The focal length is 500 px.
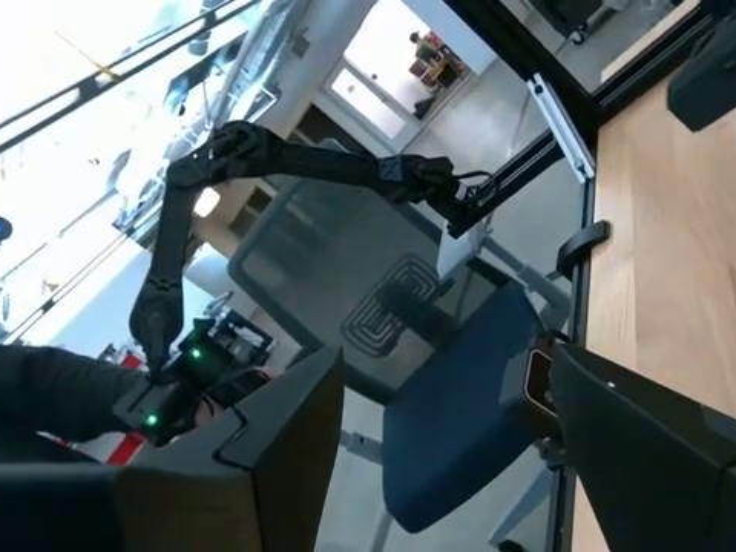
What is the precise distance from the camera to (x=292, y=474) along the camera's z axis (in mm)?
71

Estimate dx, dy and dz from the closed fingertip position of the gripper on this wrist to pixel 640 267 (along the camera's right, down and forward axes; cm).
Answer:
(19.8, -2.6, 26.9)

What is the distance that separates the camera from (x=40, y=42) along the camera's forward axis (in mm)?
3104

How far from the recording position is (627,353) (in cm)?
33.0

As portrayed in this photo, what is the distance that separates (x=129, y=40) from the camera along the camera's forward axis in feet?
11.66

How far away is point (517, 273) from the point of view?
108.8 cm

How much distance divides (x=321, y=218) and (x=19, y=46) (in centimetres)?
285.7

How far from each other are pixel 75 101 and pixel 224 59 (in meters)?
2.24

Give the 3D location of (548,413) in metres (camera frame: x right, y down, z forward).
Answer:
(0.118, 0.090, 0.315)

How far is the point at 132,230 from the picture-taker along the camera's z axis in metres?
4.42

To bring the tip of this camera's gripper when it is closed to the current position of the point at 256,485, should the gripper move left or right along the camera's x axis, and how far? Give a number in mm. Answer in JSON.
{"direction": "left", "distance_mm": 30}

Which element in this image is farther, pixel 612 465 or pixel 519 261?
pixel 519 261

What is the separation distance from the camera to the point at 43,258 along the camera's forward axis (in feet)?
12.86

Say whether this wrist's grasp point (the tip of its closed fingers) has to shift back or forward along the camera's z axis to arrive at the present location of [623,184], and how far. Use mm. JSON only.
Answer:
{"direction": "forward", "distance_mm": 371}

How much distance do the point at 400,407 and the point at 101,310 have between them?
145.31 inches

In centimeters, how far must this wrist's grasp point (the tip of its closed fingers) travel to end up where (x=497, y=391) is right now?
91.6

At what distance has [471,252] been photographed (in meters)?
0.85

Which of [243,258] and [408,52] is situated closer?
[243,258]

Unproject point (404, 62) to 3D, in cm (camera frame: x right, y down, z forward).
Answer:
(35.1, -204.7, 473.5)

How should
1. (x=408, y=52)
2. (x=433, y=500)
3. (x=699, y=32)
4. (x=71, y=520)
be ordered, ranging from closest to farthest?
(x=71, y=520), (x=699, y=32), (x=433, y=500), (x=408, y=52)

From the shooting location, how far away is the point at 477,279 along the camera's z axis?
4.172 ft

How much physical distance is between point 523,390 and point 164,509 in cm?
30.4

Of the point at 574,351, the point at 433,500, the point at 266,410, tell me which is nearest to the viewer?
the point at 266,410

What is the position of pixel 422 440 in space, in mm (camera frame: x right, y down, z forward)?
(121, 362, 1078)

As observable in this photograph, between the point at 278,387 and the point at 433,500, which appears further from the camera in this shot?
the point at 433,500

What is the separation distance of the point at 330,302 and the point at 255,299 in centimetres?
19.7

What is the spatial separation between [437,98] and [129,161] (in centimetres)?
285.3
